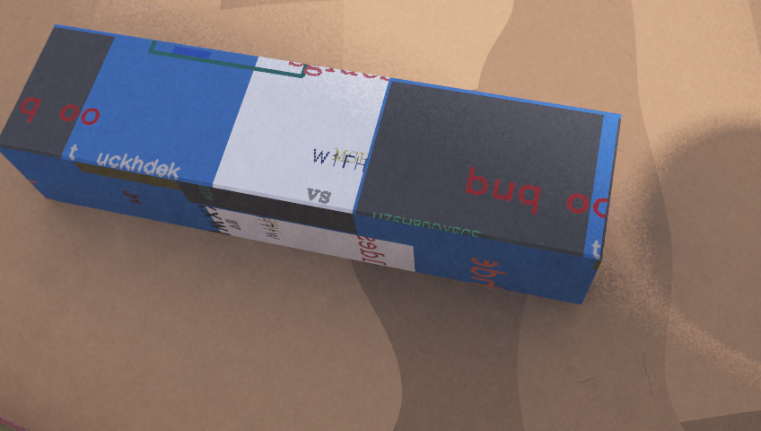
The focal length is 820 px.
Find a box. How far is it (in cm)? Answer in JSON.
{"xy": [320, 159], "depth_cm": 23.4}
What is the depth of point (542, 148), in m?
0.230
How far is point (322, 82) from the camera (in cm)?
24.5
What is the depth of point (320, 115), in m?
0.240
